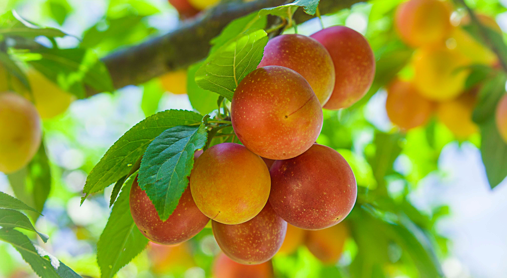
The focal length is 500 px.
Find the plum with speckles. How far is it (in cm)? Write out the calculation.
Location: (276, 113)
Opposite edges: (250, 73), (301, 153)
Apparent size = sqrt((301 - 250)^2 + (153 - 73)^2) = 95 px
True size ≈ 3.7 cm
Depth = focal length * true size / apparent size = 500 * 3.7 / 95 = 19.5 cm
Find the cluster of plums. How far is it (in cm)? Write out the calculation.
Location: (274, 151)
Opposite edges: (178, 242), (359, 34)
Apparent size = sqrt((359 - 178)^2 + (242 - 34)^2) = 276 px
True size ≈ 11.6 cm
Depth = focal length * true size / apparent size = 500 * 11.6 / 276 = 21.0 cm
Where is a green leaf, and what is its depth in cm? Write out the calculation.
Location: (134, 147)
Opposite edges: (82, 191), (182, 110)
Apparent size = sqrt((182 - 82)^2 + (191 - 110)^2) = 129 px
True size ≈ 5.4 cm
Depth = focal length * true size / apparent size = 500 * 5.4 / 129 = 20.9 cm
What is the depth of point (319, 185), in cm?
20.9
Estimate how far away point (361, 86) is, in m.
0.25
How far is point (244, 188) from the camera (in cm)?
19.8
